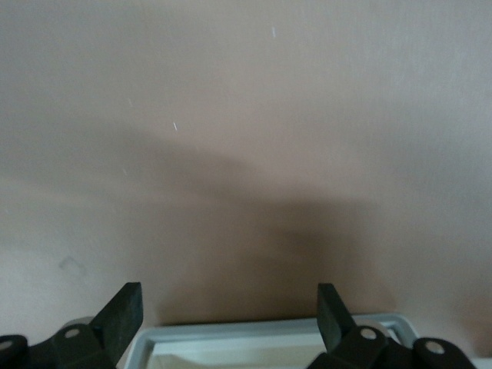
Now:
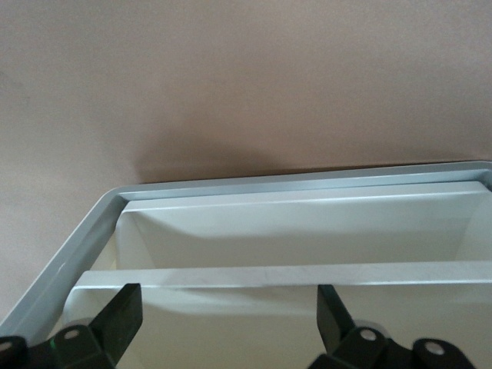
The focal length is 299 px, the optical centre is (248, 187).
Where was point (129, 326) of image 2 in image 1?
on the gripper
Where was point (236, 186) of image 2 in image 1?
[236, 332]
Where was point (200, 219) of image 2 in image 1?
[209, 356]
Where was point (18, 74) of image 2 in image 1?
[85, 260]
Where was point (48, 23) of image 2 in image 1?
[117, 237]
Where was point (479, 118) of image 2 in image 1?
[387, 291]
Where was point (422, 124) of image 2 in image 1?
[355, 293]
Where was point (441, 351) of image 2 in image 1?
on the gripper
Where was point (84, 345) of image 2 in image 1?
on the gripper
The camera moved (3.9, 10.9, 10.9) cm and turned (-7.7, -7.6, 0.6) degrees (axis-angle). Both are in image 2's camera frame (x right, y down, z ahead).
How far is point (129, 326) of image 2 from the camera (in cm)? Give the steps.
In image 1: it moves with the camera, so can't triangulate
Depth ≈ 13.5 cm
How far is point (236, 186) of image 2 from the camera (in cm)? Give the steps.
In image 1: (236, 332)
Lens distortion: small
Without the rotation = (236, 332) rotated by (7.7, 7.6, -0.6) degrees = (277, 285)
Disparity in y = 285 - 186 = 99 px
Pixels from centre = 285 - 187 = 98 px
Depth = (focal length × move down - pixels from centre × move ahead) / disparity = (299 × 10.9 - 98 × 10.9) / 99 = (3259.1 - 1068.2) / 99 = 2190.9 / 99 = 22.1 cm
